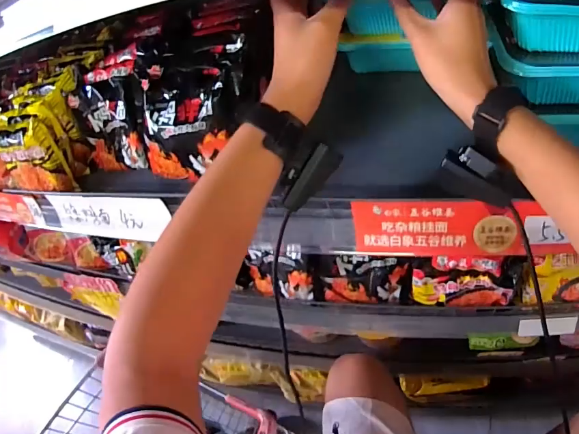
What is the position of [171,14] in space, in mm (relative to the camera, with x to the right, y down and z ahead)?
(-202, -309, 596)

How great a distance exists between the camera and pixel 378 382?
27.30 inches

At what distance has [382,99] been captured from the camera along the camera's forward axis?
0.550 metres

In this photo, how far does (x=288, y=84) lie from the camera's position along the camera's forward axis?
0.338 metres

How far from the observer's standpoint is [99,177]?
0.605m

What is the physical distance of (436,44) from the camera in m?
0.313

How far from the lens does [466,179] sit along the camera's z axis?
1.085ft

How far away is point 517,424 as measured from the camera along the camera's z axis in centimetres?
98.3

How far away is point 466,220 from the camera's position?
15.24 inches

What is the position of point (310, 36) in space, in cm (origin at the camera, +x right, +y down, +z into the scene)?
(1.4, -15.1, 33.0)

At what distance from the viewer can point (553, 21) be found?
290 millimetres
